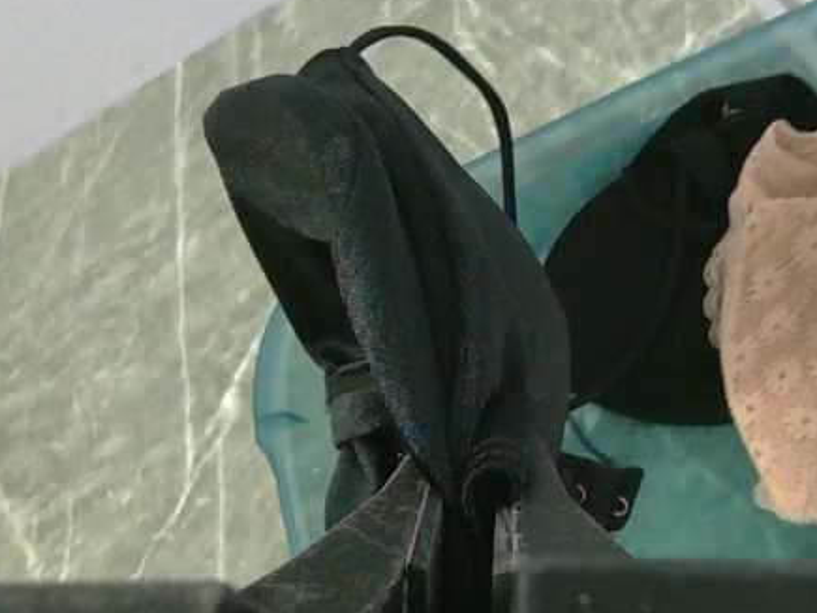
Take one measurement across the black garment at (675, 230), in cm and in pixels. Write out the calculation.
Actual span: about 14.9 cm
Endpoints: (614, 410), (724, 86)
Span in the image = sqrt((724 - 614)^2 + (410 - 86)^2) = 342 px
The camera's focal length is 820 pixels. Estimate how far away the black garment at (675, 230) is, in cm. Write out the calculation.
Depth = focal length * actual span / span in the image = 820 * 14.9 / 342 = 35.7 cm
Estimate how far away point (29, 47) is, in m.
0.53
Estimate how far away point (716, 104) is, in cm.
35.0
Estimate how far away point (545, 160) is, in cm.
36.9
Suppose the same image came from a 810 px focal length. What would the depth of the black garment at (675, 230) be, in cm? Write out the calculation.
Depth = focal length * actual span / span in the image = 810 * 14.9 / 342 = 35.3 cm
